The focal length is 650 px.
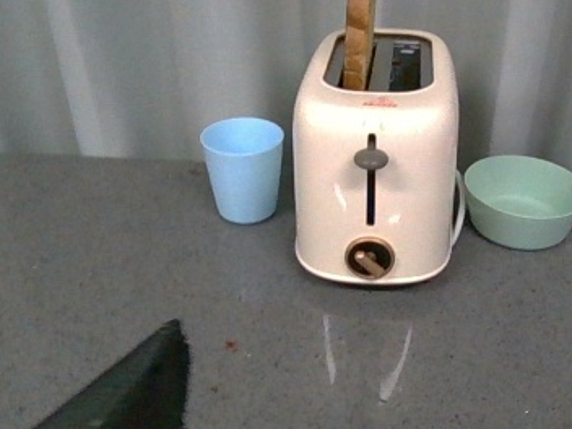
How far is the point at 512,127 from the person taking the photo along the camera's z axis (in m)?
0.682

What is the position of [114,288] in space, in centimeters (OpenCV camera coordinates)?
(-14.3, 6.3, 57.6)

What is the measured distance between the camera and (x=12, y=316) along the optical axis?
0.553 metres

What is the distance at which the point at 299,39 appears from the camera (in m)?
0.708

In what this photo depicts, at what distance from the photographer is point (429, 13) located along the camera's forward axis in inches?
26.14

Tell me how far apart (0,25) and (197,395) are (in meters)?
0.502

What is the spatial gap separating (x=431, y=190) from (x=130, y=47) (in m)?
0.406

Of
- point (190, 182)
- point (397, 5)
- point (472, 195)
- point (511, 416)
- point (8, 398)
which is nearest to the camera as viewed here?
point (511, 416)

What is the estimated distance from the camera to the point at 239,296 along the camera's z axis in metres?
0.557

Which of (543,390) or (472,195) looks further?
(472,195)

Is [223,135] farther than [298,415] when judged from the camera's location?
Yes

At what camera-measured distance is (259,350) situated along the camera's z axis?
50.2 cm

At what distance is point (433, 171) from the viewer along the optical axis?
18.86 inches

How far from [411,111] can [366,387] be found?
0.202 meters

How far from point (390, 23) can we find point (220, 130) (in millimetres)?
208

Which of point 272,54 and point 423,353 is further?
point 272,54

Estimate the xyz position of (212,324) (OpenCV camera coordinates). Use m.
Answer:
(-0.057, 0.087, 0.530)

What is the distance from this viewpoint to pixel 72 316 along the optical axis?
0.551 meters

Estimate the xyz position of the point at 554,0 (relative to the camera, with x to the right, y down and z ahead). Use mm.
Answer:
(265, -212, 608)

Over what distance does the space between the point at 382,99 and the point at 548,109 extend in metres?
0.304

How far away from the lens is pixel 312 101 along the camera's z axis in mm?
484

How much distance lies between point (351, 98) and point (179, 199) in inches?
11.01

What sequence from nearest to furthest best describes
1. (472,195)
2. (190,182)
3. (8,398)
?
(8,398)
(472,195)
(190,182)
